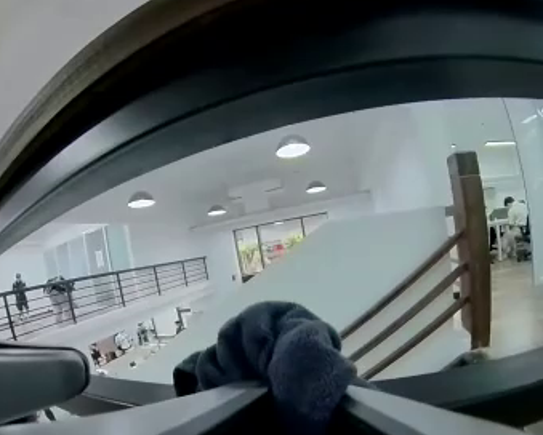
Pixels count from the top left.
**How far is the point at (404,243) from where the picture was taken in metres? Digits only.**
1.35

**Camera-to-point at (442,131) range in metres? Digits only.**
2.16

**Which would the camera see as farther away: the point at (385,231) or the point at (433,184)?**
point at (433,184)

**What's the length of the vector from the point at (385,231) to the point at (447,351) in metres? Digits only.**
0.88

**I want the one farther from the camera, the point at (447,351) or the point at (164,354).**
point at (164,354)

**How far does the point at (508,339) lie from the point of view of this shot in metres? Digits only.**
1.00

